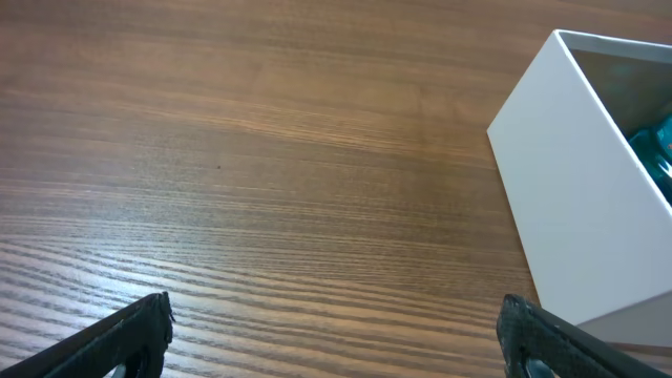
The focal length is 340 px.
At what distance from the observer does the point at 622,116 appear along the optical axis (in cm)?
29.7

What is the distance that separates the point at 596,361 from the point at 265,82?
32.3 centimetres

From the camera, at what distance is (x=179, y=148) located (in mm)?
269

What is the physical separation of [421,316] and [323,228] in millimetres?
86

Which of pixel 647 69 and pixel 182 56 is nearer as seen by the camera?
pixel 647 69

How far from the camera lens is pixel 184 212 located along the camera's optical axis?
0.236 meters

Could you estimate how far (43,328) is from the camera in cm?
18.6

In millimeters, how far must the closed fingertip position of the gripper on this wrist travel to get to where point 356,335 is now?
121

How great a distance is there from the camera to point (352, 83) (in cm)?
34.5

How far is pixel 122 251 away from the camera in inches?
8.48

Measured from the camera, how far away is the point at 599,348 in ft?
0.208

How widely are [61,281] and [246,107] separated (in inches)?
7.29

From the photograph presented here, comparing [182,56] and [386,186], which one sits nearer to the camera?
[386,186]

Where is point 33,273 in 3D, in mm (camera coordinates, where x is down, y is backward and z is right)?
(50, -201, -181)

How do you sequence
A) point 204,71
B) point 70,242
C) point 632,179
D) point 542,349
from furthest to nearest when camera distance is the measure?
point 204,71 > point 70,242 > point 632,179 > point 542,349

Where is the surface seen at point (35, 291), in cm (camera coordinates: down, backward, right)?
(5.9, -19.6, -17.5)

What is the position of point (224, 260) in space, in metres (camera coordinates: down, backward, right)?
(0.046, -0.220, -0.073)

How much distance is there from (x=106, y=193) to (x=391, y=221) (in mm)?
204

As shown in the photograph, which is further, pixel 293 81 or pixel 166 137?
pixel 293 81

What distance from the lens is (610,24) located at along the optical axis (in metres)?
0.504

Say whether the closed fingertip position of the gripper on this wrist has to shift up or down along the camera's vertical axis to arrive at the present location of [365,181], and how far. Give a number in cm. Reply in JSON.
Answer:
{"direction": "up", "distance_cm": 4.1}

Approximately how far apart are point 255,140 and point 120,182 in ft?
0.340

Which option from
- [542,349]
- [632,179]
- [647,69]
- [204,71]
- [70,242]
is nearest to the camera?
[542,349]

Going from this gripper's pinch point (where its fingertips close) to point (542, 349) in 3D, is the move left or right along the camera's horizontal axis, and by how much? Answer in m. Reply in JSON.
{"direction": "right", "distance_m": 0.047}

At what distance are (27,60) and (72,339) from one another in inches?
14.40

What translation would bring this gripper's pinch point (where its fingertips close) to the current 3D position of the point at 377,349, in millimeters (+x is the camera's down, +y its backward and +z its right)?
(60, -105, 25)

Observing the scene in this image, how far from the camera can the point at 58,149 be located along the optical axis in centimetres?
25.5
